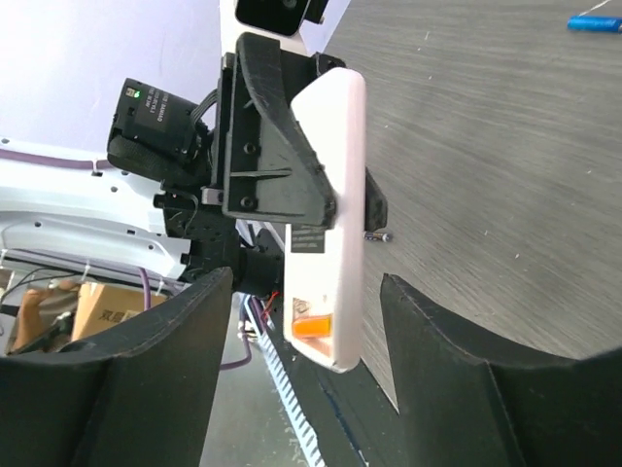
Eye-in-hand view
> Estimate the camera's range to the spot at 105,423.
2.4 in from the camera.
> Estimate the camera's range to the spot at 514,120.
13.2 in from the camera.
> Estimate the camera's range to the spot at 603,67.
11.4 in from the camera.
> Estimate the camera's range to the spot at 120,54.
23.7 in from the camera.
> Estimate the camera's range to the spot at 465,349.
3.0 in from the camera.
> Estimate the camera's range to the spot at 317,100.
6.7 in from the camera.
